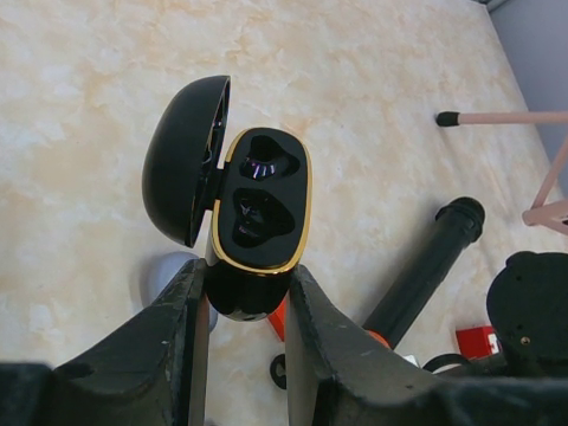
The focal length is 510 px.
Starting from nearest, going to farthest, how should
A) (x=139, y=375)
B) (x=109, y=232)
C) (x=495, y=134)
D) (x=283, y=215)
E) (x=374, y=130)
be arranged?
1. (x=139, y=375)
2. (x=283, y=215)
3. (x=109, y=232)
4. (x=374, y=130)
5. (x=495, y=134)

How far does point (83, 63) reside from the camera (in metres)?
0.380

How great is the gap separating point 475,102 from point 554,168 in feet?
0.549

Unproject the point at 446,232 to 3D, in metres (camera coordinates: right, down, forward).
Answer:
(0.168, 0.020, 0.544)

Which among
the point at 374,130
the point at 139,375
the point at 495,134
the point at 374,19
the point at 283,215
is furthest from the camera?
the point at 495,134

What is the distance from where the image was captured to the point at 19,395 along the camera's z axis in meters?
0.033

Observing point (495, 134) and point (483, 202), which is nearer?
point (483, 202)

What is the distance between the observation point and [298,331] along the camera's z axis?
0.099m

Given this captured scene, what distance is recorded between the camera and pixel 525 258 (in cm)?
26.8

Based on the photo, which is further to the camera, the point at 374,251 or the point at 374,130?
the point at 374,130

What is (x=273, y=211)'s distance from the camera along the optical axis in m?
0.125

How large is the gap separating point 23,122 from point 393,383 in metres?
0.341

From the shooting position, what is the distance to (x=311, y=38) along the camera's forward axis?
1.866 ft

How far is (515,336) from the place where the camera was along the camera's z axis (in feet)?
0.821

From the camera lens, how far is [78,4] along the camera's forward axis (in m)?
0.395

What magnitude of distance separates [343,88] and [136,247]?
31.9cm

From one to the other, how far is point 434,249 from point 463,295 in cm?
9.3

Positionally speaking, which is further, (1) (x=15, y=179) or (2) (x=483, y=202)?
(2) (x=483, y=202)

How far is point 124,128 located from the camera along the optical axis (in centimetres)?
38.5

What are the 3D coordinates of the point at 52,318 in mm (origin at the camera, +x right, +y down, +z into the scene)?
(-145, 66, 309)

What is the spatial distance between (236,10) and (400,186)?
258mm

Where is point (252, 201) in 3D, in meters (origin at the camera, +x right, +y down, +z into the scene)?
(-0.008, -0.003, 0.125)

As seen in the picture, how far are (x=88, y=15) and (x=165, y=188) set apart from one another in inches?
13.83
